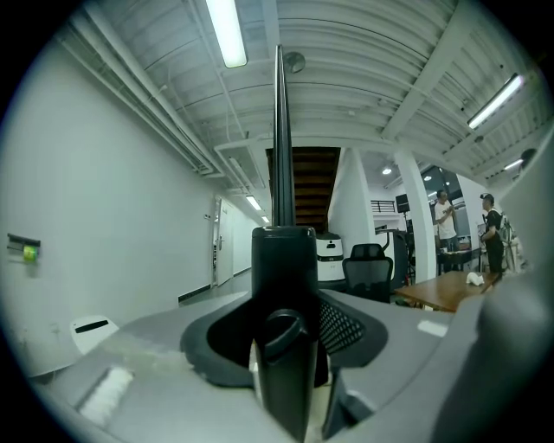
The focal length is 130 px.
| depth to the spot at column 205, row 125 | 1.5 m. |
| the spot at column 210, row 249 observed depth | 2.6 m. |
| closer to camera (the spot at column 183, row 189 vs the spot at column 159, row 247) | The spot at column 159, row 247. |
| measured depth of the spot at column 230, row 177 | 2.6 m. |
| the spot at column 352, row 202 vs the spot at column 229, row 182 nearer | The spot at column 352, row 202. |
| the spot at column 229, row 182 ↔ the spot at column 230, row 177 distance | 0.5 m. |
